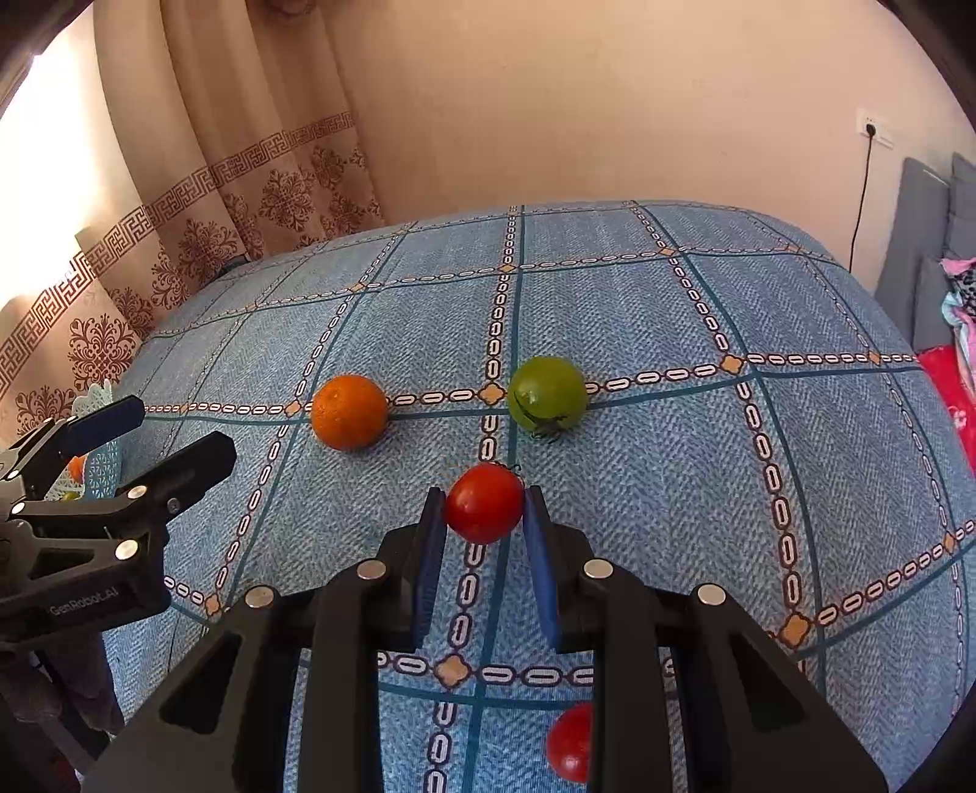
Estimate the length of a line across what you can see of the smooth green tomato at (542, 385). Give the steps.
Physical size ≈ 3.4 cm
Edge pixels: (533, 357), (559, 432)
Size in the image = √((559 − 533)² + (432 − 357)²) = 79 px
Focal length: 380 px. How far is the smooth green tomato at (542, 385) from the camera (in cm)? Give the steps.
Distance from the camera = focal length × physical size / size in the image = 380 × 3.4 / 79 = 16.4 cm
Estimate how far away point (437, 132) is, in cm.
78.5
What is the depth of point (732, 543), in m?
0.112
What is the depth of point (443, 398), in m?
0.193
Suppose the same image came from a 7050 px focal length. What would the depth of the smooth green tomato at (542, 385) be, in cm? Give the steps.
Distance from the camera = focal length × physical size / size in the image = 7050 × 3.4 / 79 = 303.4 cm
